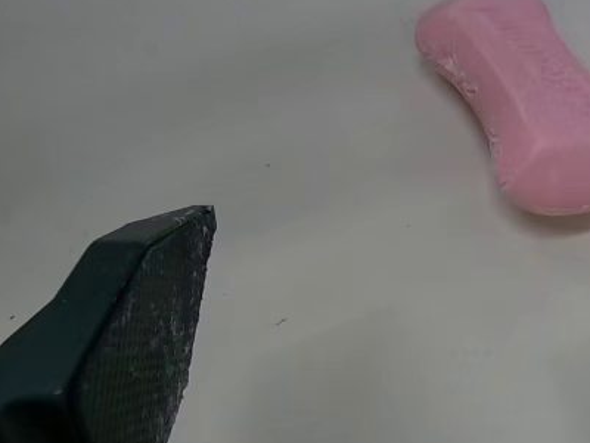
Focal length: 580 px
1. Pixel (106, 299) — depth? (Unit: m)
approx. 0.068 m
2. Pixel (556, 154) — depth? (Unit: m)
approx. 0.160 m
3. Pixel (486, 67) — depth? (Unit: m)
approx. 0.181 m
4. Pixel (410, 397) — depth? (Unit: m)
approx. 0.142 m
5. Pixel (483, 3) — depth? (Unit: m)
approx. 0.198 m
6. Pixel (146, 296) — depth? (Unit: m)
approx. 0.074 m
